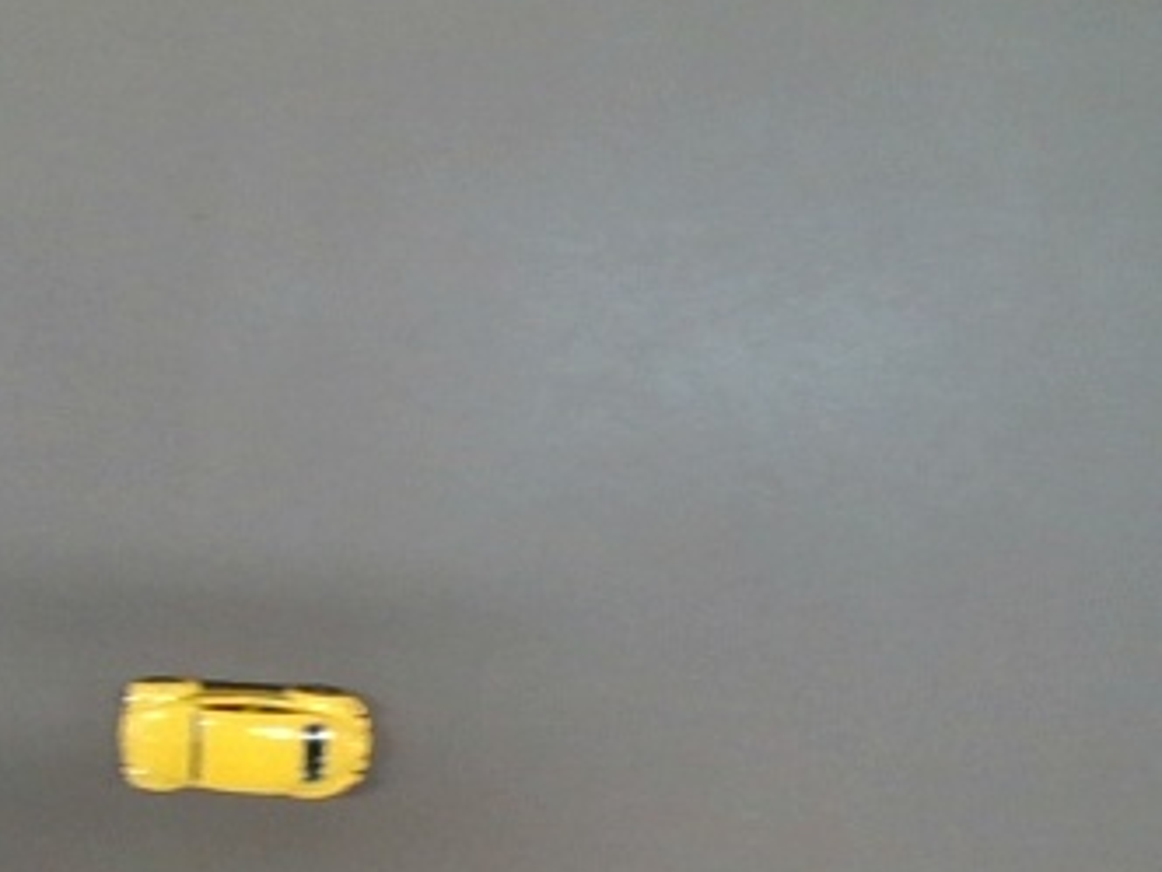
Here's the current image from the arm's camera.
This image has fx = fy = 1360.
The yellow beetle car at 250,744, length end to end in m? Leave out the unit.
0.109
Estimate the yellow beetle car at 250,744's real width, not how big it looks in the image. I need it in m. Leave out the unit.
0.044
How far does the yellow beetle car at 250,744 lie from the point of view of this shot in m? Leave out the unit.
0.568
